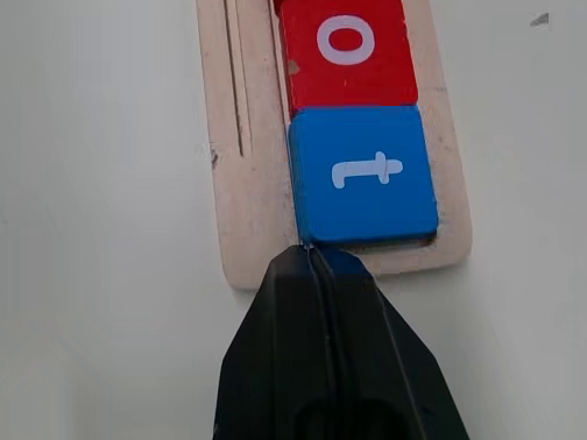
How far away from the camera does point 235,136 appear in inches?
4.37

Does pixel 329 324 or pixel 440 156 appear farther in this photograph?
pixel 440 156

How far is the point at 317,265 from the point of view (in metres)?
0.083

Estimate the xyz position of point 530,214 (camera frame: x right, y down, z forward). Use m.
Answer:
(0.061, -0.001, 0.121)

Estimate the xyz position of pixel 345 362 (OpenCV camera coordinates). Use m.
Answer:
(0.007, 0.020, 0.064)

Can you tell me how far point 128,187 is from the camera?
116 millimetres

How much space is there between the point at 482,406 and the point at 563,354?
0.024 m

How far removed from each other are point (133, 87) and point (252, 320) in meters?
0.078

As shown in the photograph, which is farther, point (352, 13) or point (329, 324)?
point (352, 13)

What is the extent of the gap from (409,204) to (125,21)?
0.299 ft

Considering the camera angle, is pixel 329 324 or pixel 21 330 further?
pixel 21 330

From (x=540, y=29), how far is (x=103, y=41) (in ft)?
0.398

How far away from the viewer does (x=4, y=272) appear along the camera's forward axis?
0.365 feet

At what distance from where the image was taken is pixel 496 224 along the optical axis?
0.394 feet

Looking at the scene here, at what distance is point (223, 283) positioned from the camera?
0.374 ft

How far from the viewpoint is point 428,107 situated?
119 mm

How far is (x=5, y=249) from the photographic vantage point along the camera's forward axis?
0.112 meters

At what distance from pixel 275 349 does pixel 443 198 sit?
0.068 metres

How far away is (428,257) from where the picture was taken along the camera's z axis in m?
0.111

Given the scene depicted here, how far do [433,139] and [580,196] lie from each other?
0.140 feet

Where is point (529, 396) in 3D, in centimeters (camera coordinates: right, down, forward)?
(5.8, 4.3, 11.6)
